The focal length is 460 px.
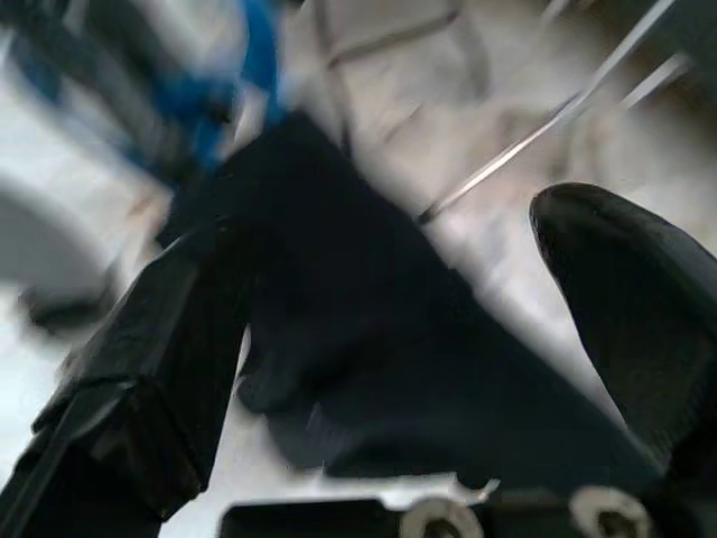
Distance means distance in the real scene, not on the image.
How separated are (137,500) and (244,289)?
0.04m

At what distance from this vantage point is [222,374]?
0.235 ft

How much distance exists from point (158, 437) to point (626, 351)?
0.07 metres

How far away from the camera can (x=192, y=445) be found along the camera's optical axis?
0.07 meters

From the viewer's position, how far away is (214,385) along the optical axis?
0.07 m

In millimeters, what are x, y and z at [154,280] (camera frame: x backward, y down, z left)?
(-69, 3, 31)

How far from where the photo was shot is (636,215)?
0.255 feet

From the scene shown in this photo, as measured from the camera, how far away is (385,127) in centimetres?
91.9

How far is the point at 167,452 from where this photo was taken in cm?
6.4

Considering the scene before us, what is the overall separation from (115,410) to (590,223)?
0.08 metres

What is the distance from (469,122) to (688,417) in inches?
38.39

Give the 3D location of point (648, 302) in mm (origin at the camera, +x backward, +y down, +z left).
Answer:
(-68, 6, -43)

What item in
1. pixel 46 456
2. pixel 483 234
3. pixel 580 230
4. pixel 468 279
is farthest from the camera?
pixel 483 234

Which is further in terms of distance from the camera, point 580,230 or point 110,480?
point 580,230

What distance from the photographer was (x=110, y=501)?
6.3 centimetres

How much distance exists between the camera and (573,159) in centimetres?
95.7

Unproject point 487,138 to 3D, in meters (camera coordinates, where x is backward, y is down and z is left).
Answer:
(-0.960, -0.257, -0.268)

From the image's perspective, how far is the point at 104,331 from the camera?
0.07 metres

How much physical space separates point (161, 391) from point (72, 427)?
12mm

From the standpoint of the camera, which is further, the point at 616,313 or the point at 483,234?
the point at 483,234

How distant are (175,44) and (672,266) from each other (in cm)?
12.1

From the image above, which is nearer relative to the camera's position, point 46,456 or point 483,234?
point 46,456

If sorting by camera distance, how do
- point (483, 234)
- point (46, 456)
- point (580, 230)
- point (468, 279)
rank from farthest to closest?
1. point (483, 234)
2. point (468, 279)
3. point (580, 230)
4. point (46, 456)
